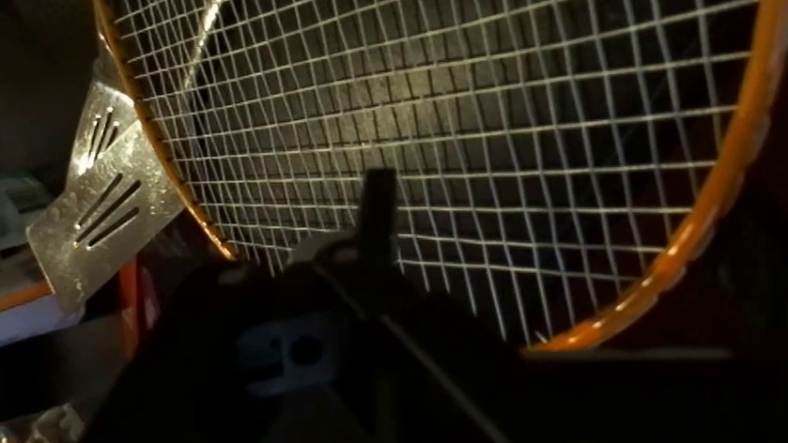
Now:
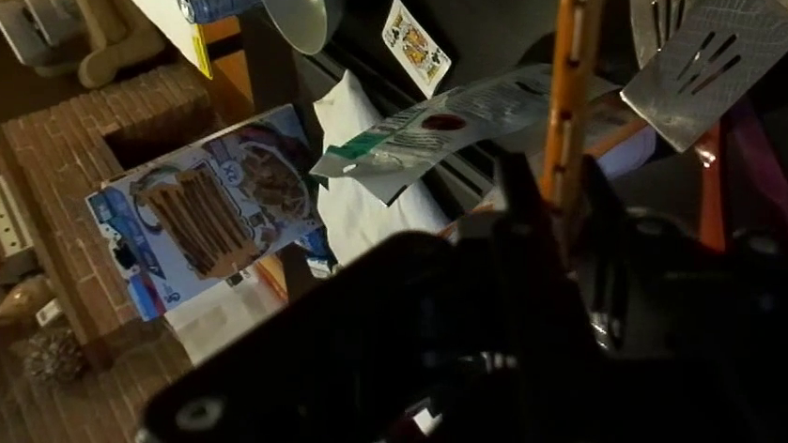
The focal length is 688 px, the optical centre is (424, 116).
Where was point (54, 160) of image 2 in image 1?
out of view
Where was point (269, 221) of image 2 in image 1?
out of view
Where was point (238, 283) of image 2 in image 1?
out of view
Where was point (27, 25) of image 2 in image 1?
out of view
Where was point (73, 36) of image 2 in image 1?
out of view
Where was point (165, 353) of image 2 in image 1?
out of view
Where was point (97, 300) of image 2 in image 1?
out of view
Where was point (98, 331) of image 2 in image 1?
out of view
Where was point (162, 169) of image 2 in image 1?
out of view
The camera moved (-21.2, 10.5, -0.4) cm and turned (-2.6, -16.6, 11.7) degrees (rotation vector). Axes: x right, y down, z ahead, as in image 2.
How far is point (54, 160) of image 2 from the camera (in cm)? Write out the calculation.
Match in image 1: out of view, so can't triangulate
Depth ≈ 379.0 cm
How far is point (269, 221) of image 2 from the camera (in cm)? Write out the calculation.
Match in image 1: out of view, so can't triangulate
Depth ≈ 102.3 cm
